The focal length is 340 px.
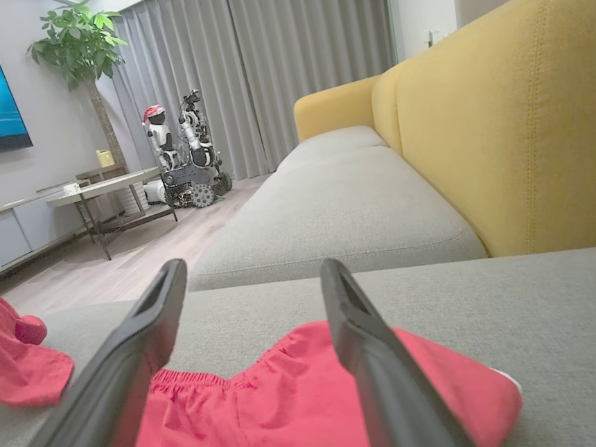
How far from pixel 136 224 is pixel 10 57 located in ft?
5.684

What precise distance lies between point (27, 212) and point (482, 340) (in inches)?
104.63

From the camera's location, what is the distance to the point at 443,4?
172.8 centimetres

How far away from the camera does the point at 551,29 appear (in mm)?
459

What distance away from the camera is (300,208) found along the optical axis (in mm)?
818

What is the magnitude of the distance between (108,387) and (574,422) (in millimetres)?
261

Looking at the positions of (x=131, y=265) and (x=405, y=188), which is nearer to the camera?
(x=405, y=188)

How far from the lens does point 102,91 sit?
3.545 m

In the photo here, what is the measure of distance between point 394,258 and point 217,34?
3627 millimetres

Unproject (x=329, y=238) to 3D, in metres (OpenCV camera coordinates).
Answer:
(0.058, 0.029, 0.657)

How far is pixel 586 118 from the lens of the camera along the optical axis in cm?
46.2

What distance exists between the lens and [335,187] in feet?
3.118

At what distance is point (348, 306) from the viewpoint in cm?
9.1

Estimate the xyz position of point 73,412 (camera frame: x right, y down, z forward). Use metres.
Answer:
(-0.042, 0.036, 0.057)

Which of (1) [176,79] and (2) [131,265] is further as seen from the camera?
(1) [176,79]

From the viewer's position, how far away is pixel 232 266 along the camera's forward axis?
665mm

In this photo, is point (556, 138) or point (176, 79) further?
point (176, 79)
